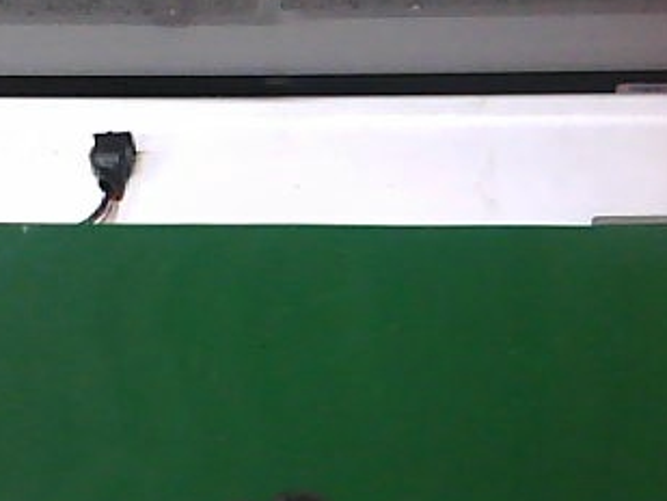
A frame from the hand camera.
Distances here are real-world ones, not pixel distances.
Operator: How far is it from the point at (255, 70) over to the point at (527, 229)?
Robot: 23.9 centimetres
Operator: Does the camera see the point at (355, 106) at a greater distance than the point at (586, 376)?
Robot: yes
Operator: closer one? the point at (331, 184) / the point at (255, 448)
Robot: the point at (255, 448)
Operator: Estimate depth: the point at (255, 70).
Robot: 58.5 centimetres
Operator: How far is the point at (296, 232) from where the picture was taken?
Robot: 40.3 centimetres
